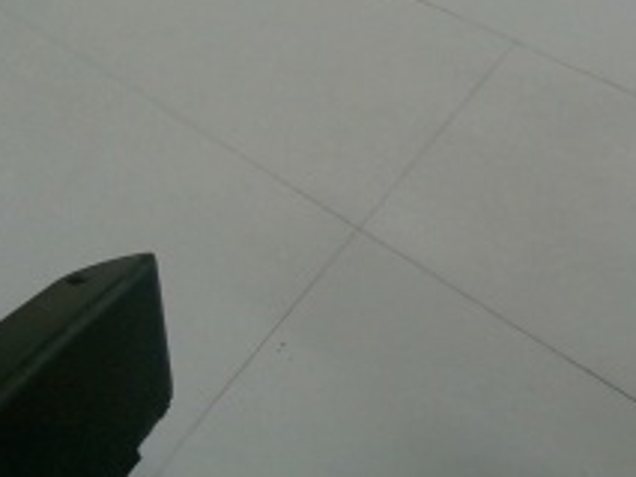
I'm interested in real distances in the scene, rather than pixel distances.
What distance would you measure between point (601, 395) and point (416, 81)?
12.6cm

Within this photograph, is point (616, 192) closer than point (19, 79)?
Yes

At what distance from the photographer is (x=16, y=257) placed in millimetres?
240

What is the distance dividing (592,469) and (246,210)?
0.135 m

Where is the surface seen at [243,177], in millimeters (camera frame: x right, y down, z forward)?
(-25, -21, 233)

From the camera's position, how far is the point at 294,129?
23.7 cm

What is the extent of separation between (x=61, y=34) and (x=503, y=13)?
18.2cm

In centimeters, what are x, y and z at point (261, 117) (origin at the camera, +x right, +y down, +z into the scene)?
(-1.9, -4.4, 24.3)

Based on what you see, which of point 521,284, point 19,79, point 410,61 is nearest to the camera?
point 521,284

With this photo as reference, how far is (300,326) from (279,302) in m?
0.011

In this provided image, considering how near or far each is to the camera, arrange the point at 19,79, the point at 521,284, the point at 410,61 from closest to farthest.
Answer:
the point at 521,284 → the point at 410,61 → the point at 19,79

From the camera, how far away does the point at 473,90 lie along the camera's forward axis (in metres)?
0.225

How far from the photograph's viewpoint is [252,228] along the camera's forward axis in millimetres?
222

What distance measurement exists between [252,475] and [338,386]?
0.111 ft

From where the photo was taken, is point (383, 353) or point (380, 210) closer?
point (383, 353)

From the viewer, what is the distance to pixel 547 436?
16.7 centimetres

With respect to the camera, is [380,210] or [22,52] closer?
[380,210]

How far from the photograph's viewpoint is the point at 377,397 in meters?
0.185

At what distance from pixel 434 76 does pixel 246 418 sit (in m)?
0.133

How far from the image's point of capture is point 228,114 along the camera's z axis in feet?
0.811

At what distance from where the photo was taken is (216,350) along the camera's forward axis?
205mm

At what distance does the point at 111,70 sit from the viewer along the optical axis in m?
0.273

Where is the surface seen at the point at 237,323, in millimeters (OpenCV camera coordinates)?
(-24, 26, 207)
